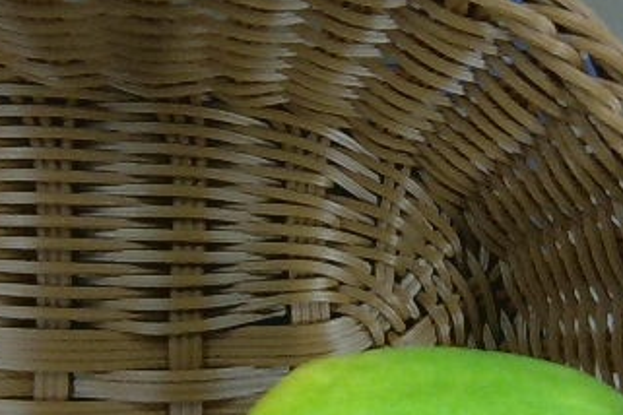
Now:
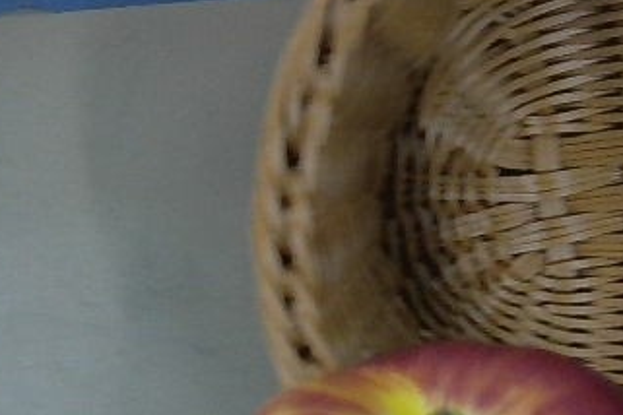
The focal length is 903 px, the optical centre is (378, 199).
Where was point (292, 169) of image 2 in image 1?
out of view
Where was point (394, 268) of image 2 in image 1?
out of view
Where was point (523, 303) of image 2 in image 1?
out of view
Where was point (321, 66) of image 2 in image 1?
out of view
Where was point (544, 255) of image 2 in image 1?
out of view
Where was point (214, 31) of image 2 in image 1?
out of view
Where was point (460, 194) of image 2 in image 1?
out of view
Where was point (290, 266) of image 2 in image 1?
out of view
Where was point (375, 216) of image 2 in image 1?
out of view
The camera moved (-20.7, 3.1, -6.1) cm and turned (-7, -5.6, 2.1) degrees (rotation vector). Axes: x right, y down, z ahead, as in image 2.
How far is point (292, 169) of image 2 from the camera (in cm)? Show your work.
Same point in image 1: out of view, so can't triangulate
Estimated depth ≈ 23.8 cm
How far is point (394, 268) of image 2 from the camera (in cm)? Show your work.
Same point in image 1: out of view, so can't triangulate
Estimated depth ≈ 29.9 cm
